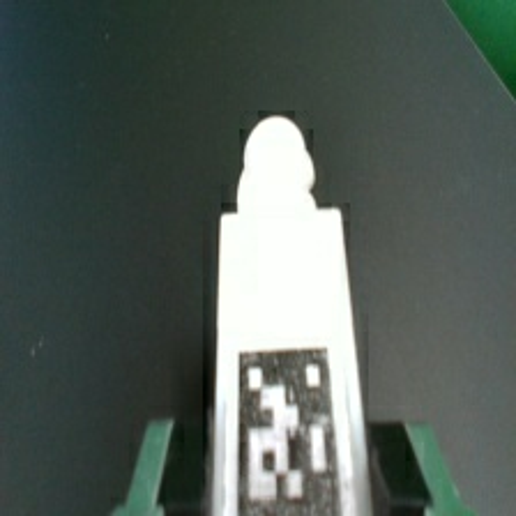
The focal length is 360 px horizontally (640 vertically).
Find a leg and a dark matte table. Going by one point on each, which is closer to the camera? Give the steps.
Leg: at (282, 323), depth ≈ 7.8 cm
Dark matte table: at (93, 208), depth ≈ 13.1 cm
Depths: 7.8 < 13.1
Closer: leg
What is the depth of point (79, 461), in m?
0.101
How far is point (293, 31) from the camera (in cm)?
16.5
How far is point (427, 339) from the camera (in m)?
0.114
